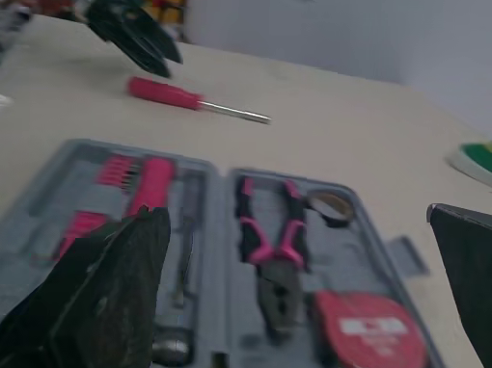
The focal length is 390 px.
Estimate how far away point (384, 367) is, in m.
0.195
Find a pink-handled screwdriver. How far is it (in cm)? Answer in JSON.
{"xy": [144, 89], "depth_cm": 44.2}
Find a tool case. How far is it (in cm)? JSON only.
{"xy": [349, 258], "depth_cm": 28.6}
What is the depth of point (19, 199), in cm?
23.6
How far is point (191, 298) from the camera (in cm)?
21.2
